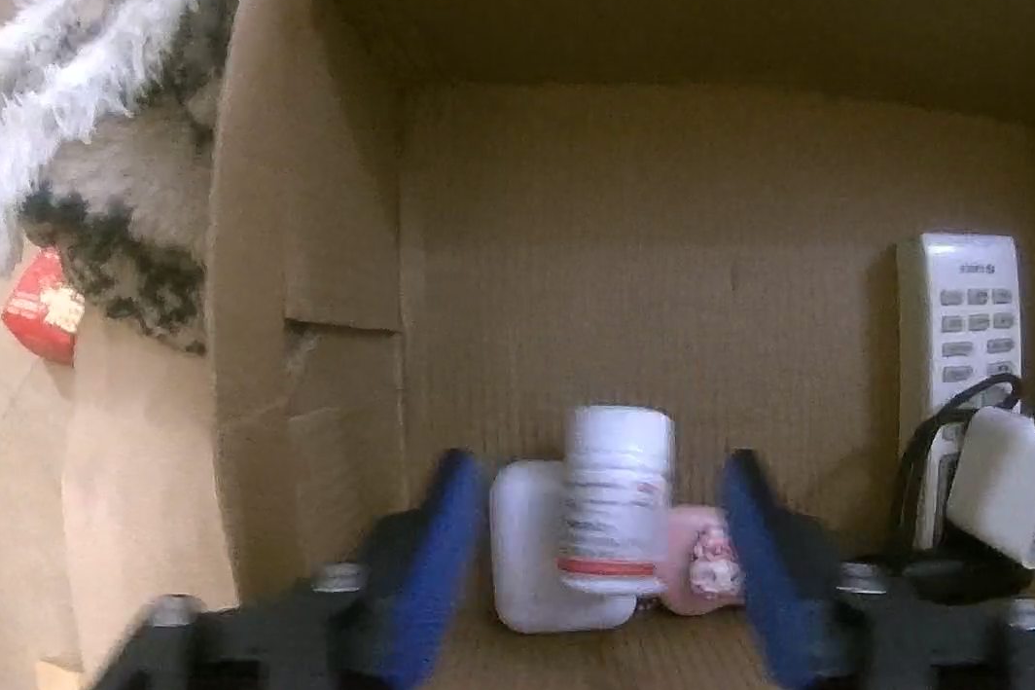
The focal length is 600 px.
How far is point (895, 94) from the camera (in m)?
0.185
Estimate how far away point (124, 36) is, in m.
0.136
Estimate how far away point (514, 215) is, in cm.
18.3
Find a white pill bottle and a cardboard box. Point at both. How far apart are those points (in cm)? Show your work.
White pill bottle: pixel (619, 449), depth ≈ 14.3 cm
Cardboard box: pixel (630, 14), depth ≈ 14.1 cm
Gap across the image ≈ 11.0 cm
Depth gap = 14.3 − 14.1 = 0.2 cm
Total distance = √(gap across the image² + depth gap²) = √(11.0² + 0.2²) = 11.0 cm
